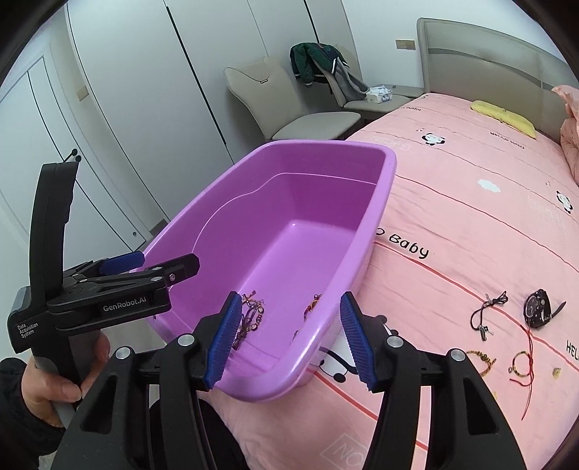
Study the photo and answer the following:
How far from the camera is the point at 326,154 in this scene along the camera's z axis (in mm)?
348

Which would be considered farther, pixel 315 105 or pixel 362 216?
pixel 315 105

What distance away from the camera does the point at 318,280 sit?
14.85 inches

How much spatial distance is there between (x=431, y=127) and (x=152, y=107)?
1.297 meters

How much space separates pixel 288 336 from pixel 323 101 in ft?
5.703

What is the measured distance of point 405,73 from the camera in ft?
4.097

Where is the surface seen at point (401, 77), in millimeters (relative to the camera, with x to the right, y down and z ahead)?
(945, -1442, 1305)

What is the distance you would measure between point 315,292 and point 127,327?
1.272 m

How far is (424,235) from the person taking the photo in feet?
1.239

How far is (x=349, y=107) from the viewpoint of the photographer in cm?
118.1

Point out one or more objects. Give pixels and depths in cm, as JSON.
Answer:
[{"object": "tub", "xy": [380, 203], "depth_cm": 20.7}]

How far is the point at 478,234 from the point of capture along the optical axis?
0.343 m

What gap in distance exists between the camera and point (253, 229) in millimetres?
412

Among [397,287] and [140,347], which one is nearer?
[397,287]

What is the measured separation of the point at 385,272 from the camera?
354mm

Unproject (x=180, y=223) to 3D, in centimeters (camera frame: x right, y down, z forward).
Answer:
(-15.6, -3.2, 28.5)

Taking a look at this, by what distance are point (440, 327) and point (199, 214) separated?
40.0 centimetres

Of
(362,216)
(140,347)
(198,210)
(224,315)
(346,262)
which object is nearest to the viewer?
(224,315)
